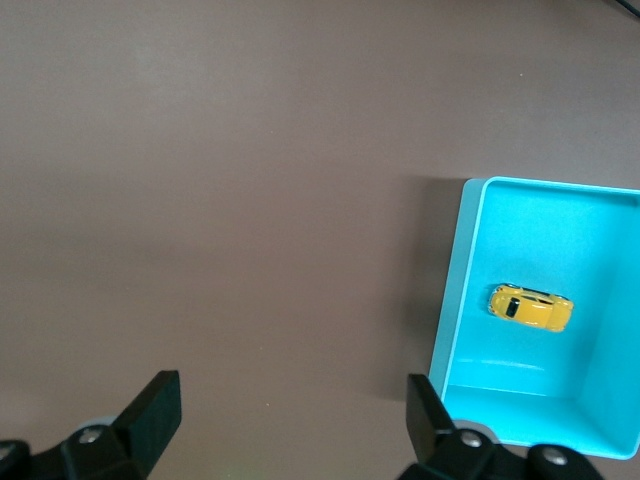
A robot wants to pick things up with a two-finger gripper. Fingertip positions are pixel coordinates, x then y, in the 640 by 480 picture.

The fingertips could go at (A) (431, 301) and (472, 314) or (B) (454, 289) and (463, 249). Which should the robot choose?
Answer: A

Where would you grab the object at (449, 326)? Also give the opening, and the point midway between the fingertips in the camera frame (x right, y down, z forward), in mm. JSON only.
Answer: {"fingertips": [[437, 281], [475, 289]], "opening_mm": 44, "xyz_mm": [157, 51, 452]}

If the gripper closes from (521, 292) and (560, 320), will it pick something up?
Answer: No

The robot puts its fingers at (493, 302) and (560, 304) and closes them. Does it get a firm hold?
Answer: No

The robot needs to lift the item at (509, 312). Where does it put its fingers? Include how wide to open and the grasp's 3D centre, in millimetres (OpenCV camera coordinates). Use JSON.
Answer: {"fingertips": [[517, 275], [537, 332]], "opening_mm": 88, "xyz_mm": [277, 85, 519]}

